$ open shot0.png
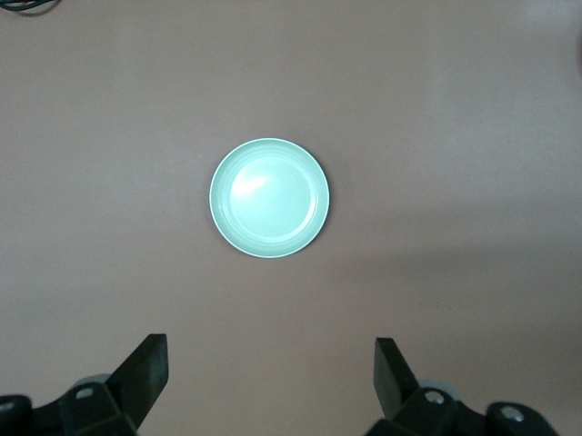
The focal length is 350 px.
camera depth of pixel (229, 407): 64.7 cm
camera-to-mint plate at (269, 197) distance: 60.9 cm
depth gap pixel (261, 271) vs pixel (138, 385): 50.1 cm
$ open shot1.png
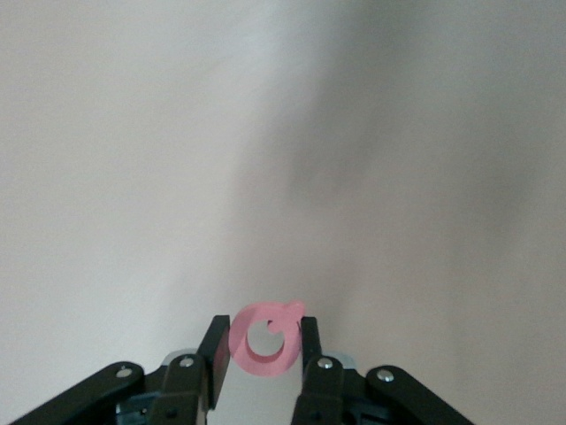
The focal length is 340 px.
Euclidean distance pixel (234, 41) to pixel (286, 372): 24.6 cm
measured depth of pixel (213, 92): 24.0 cm
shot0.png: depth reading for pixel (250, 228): 61.2 cm
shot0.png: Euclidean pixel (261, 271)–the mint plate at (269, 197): 13.1 cm
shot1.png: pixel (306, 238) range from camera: 25.6 cm
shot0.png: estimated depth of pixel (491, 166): 60.0 cm
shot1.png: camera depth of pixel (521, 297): 27.4 cm
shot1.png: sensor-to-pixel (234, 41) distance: 23.8 cm
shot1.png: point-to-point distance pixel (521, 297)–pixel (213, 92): 28.7 cm
